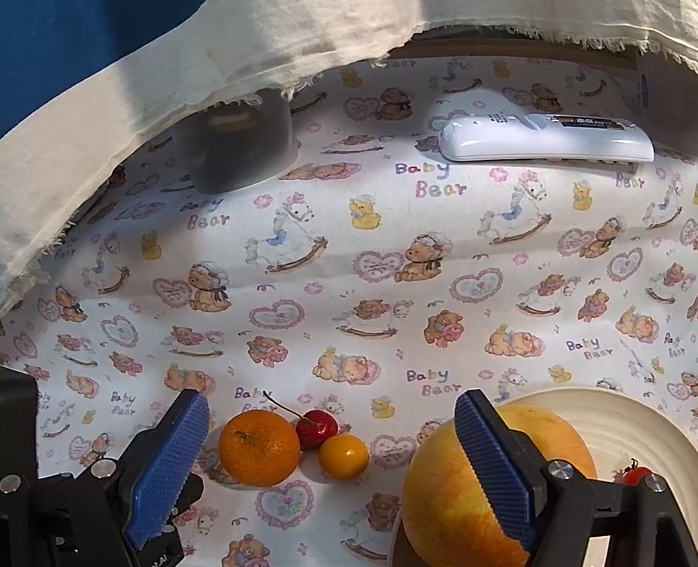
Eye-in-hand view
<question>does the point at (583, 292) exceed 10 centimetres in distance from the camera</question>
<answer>yes</answer>
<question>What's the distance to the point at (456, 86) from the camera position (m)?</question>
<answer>0.266</answer>
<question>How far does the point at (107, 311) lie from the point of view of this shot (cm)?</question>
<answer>23.4</answer>
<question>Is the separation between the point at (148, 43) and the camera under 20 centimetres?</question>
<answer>yes</answer>
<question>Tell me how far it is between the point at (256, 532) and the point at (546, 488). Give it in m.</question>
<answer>0.181</answer>
